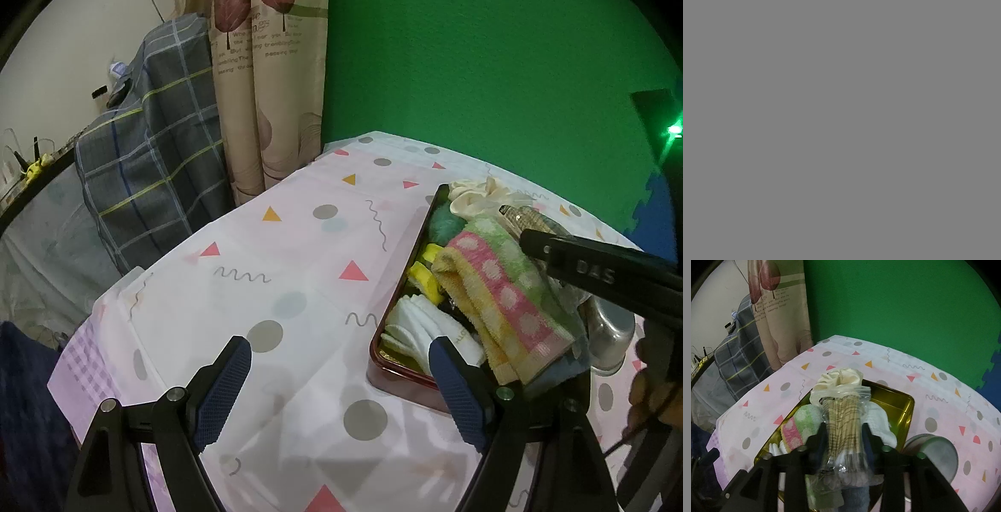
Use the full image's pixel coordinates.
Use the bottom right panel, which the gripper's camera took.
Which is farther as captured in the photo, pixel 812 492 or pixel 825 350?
pixel 825 350

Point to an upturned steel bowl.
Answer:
(939,453)

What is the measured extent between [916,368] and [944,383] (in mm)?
95

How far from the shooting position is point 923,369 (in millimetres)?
282

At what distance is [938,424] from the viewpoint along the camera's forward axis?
7.00 inches

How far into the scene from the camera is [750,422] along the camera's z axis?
0.749 feet

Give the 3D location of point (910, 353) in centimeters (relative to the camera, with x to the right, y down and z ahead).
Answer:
(22.0, -13.4, 32.9)

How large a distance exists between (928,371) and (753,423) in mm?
486

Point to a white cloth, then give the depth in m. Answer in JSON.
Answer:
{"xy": [879, 421], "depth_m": 0.134}

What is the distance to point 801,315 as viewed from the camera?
41.6 cm

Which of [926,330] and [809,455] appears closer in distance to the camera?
[809,455]

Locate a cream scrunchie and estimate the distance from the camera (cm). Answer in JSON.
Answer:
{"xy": [840, 378], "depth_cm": 17.7}

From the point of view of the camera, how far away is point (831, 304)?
1.330ft

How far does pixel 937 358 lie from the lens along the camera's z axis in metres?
0.270

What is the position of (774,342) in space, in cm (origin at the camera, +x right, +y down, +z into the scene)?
(-26.9, -20.2, 37.4)

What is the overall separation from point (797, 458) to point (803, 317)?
0.550 meters

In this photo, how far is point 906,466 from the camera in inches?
2.40

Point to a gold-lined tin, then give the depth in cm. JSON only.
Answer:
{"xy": [894, 399], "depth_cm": 20.2}

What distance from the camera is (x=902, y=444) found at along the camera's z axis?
13.1 centimetres

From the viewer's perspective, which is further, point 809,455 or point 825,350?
point 825,350

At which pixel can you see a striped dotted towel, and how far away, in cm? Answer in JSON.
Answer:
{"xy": [805, 421], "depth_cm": 12.5}

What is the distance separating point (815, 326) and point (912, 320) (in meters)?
0.487
